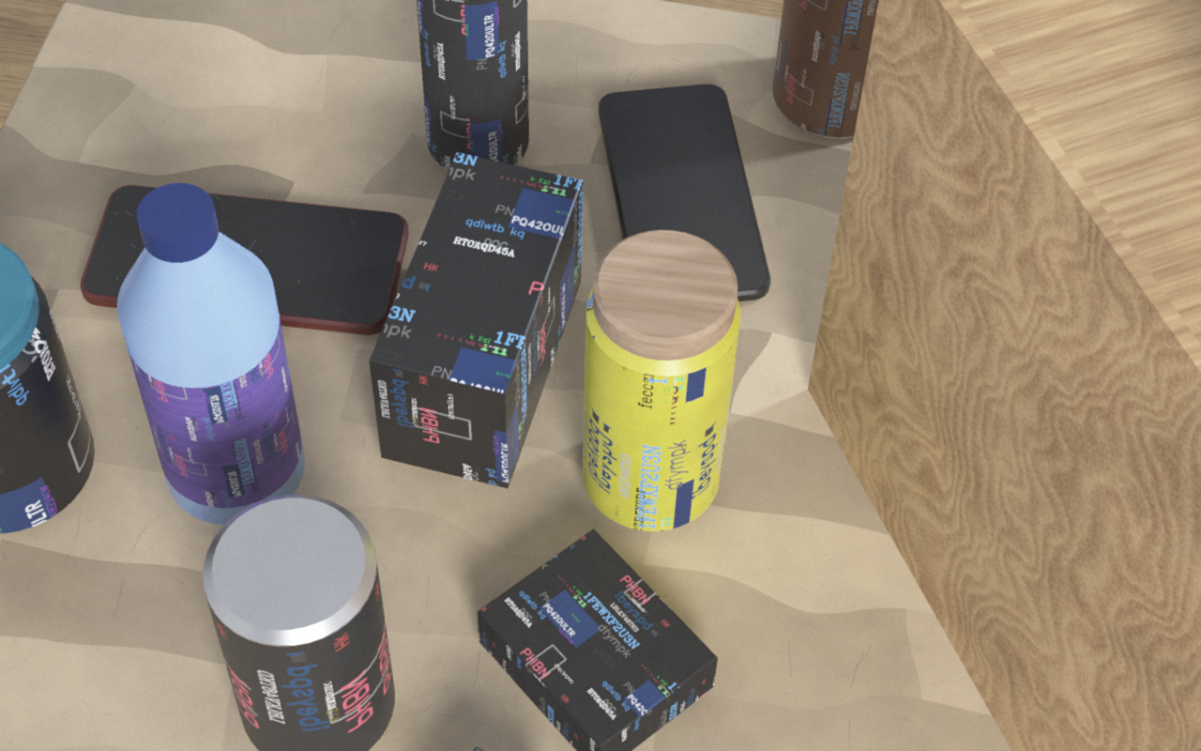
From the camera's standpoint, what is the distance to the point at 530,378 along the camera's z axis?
923 millimetres

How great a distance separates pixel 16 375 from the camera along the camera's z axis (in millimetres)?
832

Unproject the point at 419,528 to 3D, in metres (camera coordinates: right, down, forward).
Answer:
(-0.082, 0.070, 0.920)

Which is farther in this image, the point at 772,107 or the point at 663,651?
the point at 772,107

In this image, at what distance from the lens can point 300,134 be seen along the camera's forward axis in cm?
105.6

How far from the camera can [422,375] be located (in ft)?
2.871

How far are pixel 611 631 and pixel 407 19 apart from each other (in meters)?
0.407

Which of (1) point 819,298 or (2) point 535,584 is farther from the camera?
(1) point 819,298

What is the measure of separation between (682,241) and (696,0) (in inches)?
61.18

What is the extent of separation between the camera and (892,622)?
897 mm

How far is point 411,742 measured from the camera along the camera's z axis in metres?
0.859

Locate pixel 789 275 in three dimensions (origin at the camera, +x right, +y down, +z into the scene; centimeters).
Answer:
(9.4, -5.0, 100.8)

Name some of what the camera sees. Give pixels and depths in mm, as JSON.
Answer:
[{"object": "can", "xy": [301, 625], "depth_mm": 753}, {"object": "bottle", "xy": [209, 360], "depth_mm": 815}]

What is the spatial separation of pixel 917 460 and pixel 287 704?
283 mm

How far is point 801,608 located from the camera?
0.900 m

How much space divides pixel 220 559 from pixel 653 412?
188mm

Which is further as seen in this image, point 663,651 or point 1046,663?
point 663,651

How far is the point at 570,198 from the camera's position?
931mm
